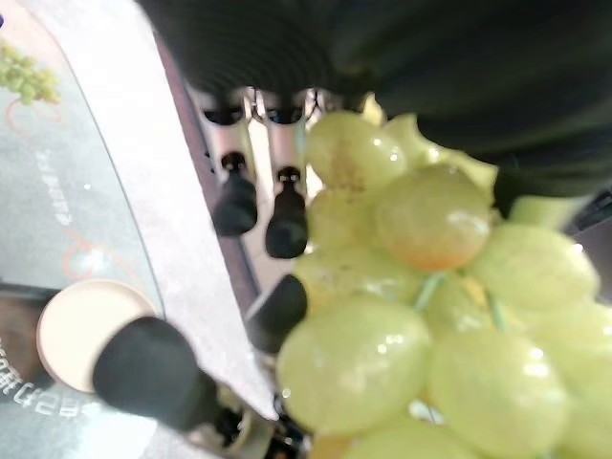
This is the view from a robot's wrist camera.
closer one? the spot at pixel (512, 253) / the spot at pixel (83, 396)
The spot at pixel (512, 253).
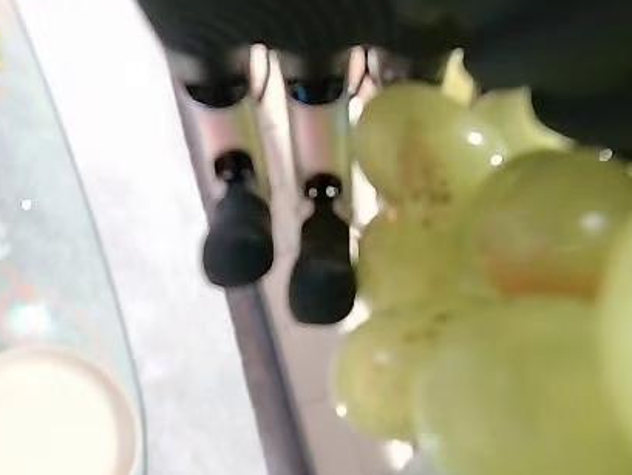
closer one? the spot at pixel (67, 415) / the spot at pixel (461, 178)
The spot at pixel (461, 178).
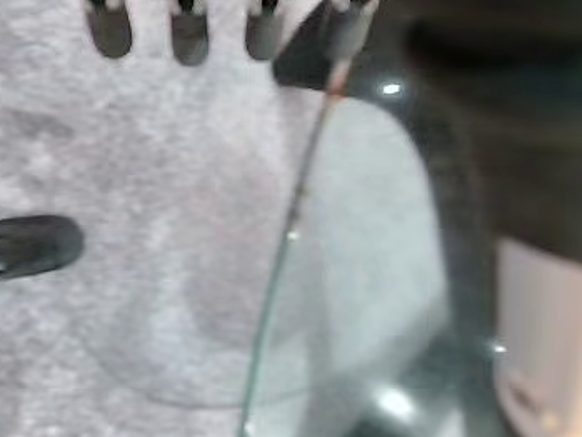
closer one? the spot at pixel (239, 362) / the spot at pixel (454, 104)
The spot at pixel (454, 104).
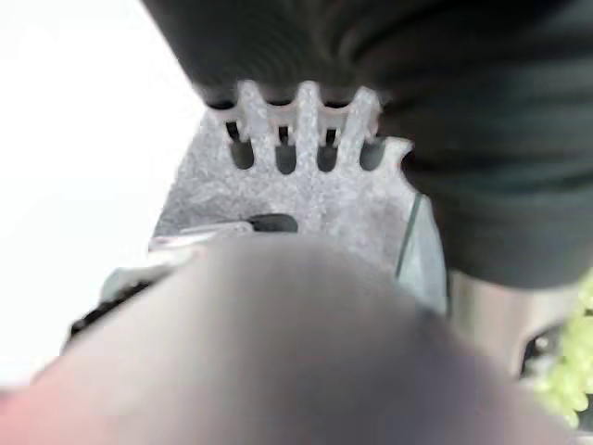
closer one? the spot at pixel (248, 91) / the spot at pixel (439, 361)
The spot at pixel (439, 361).
